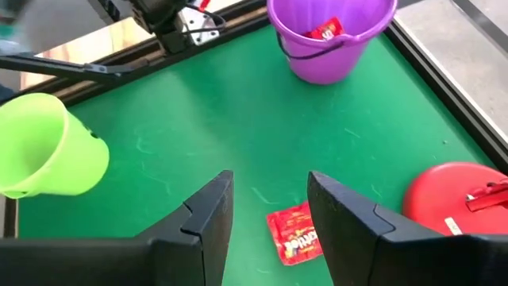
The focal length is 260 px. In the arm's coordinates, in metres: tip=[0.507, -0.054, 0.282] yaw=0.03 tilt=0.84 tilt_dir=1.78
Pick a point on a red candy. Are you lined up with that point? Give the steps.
Red candy: pixel (295, 233)
Where the gripper would land if lowered straight down: (299, 244)
Gap right in the image ≈ -0.004 m
Gap up in the image ≈ 0.013 m
Image right, in the arm's axes = (cos(yaw), sin(yaw)) = (cos(0.03), sin(0.03)) = (1.000, 0.030)
Image up, in the arm's axes = (-sin(yaw), cos(yaw)) = (-0.030, 1.000)
Move = gap right × image right + gap up × image up = -0.004 × (1.000, 0.030) + 0.013 × (-0.030, 1.000) = (-0.004, 0.013) m
New position = tip + move = (0.507, -0.054) + (-0.004, 0.013) = (0.503, -0.041) m
Distance to move = √((-0.004)² + 0.013²) = 0.014 m
Lined up (within 0.02 m)? 0.014 < 0.02, so yes
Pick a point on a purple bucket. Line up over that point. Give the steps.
Purple bucket: pixel (324, 67)
Where the gripper would land if lowered straight down: (299, 244)
Gap right in the image ≈ 0.055 m
Gap up in the image ≈ 0.232 m
Image right, in the arm's axes = (cos(yaw), sin(yaw)) = (cos(0.03), sin(0.03)) = (1.000, 0.030)
Image up, in the arm's axes = (-sin(yaw), cos(yaw)) = (-0.030, 1.000)
Move = gap right × image right + gap up × image up = 0.055 × (1.000, 0.030) + 0.232 × (-0.030, 1.000) = (0.048, 0.234) m
New position = tip + move = (0.507, -0.054) + (0.048, 0.234) = (0.555, 0.180) m
Distance to move = √(0.048² + 0.234²) = 0.239 m
Lined up before moving (within 0.02 m)? 0.239 ≥ 0.02, so no
